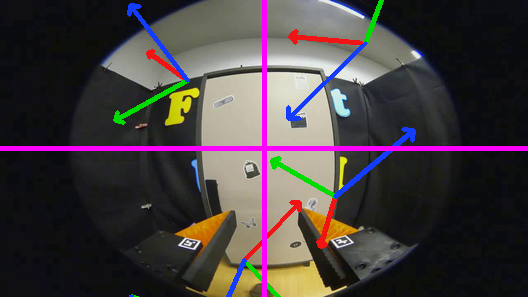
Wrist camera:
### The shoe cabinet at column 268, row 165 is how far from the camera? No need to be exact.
335 millimetres.

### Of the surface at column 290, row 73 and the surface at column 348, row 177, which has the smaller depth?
The surface at column 290, row 73.

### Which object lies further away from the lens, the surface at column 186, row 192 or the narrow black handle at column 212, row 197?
The surface at column 186, row 192.

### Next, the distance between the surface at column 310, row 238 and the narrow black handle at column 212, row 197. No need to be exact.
313 millimetres.

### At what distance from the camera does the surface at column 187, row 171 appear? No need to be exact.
803 millimetres.

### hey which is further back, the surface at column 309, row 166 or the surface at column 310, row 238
The surface at column 309, row 166.

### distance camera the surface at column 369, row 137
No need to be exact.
837 millimetres.

